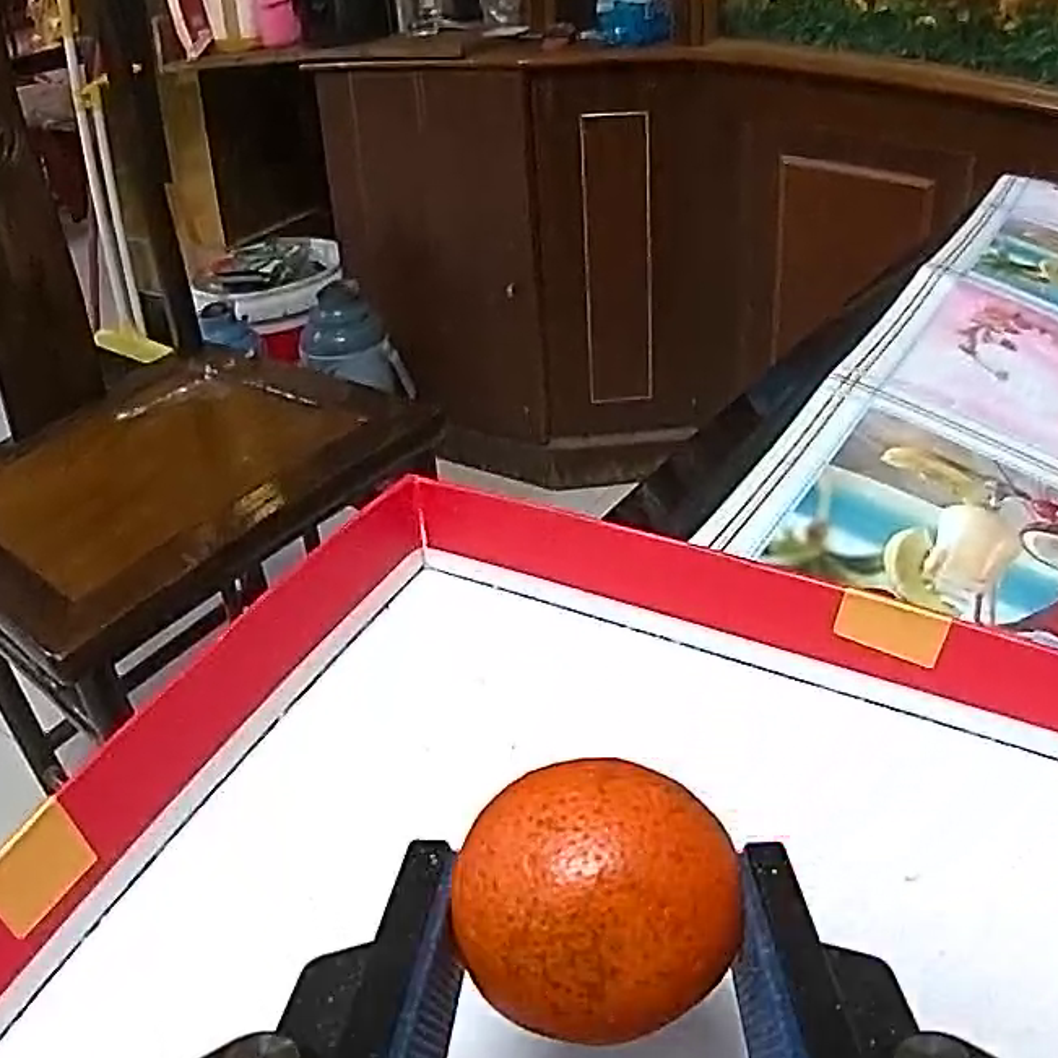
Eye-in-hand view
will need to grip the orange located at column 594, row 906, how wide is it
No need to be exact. I'd estimate 3 cm.
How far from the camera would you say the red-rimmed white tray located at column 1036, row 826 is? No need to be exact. 20 cm from the camera.
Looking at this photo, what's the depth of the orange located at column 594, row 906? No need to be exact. Approximately 10 cm.
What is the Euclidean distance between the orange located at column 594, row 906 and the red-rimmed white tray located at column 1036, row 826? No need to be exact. ~14 cm
